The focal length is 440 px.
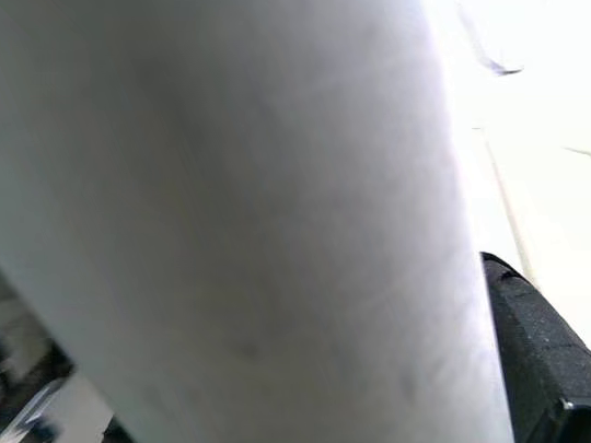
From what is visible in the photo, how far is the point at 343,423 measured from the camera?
0.194ft

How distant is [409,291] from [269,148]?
0.083 feet

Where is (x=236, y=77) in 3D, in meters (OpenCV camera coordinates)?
(-0.006, -0.014, 0.045)

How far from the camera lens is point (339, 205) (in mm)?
49

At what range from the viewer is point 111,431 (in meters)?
0.067

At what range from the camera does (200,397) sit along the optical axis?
58mm

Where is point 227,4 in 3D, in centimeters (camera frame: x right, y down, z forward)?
(-0.7, -2.1, 4.4)

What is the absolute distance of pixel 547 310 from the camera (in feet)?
0.218

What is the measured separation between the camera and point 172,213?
0.152ft

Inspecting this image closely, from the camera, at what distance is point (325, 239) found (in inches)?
1.97

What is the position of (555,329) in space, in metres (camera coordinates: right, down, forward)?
(0.038, 0.016, 0.063)

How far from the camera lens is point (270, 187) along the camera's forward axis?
4.7cm

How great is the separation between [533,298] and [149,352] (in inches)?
2.26

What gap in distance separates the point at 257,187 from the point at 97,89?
1.8 centimetres

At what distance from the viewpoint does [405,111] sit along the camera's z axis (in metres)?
0.051

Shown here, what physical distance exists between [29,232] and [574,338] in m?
0.072
